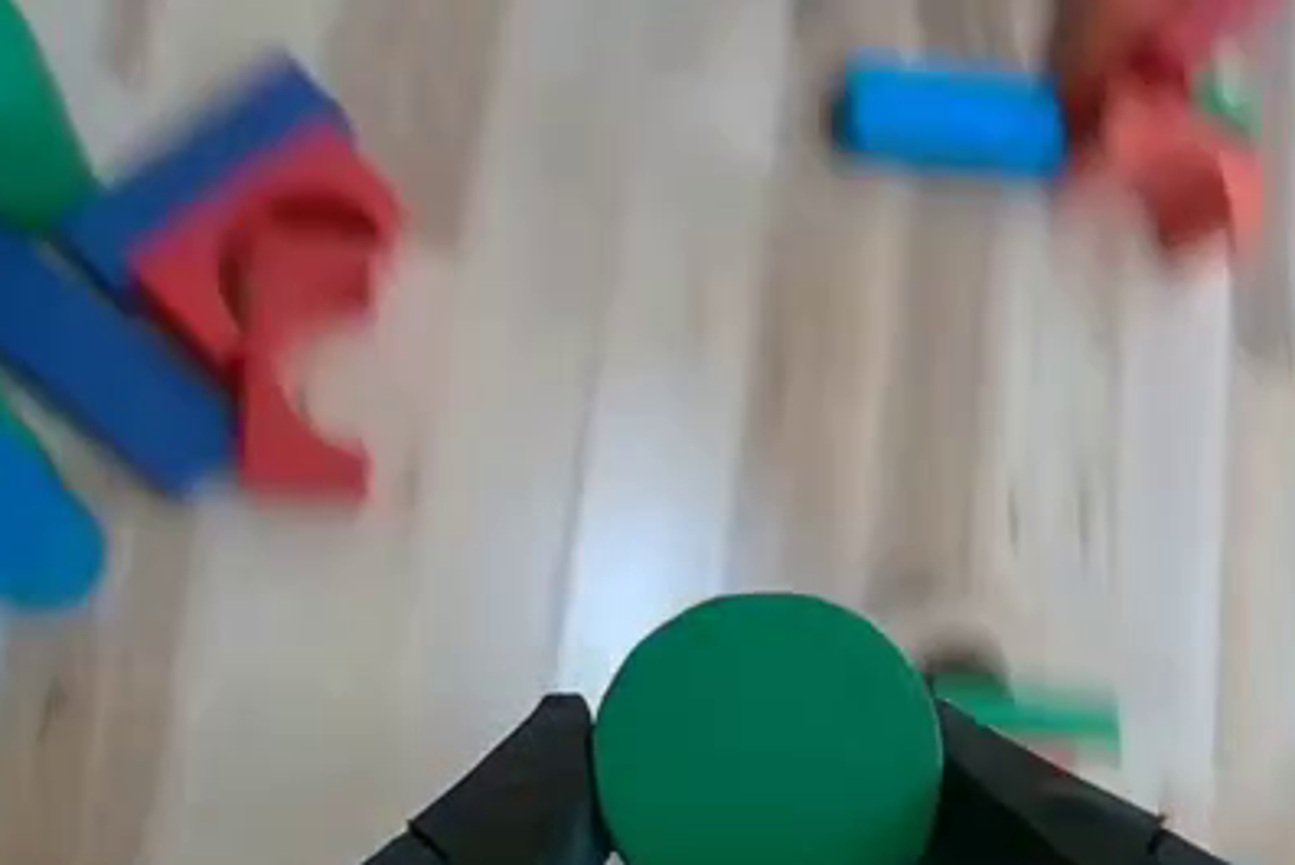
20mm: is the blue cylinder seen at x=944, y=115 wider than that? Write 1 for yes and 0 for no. 1
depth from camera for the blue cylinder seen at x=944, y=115 The camera is 0.33m from the blue cylinder seen at x=944, y=115.
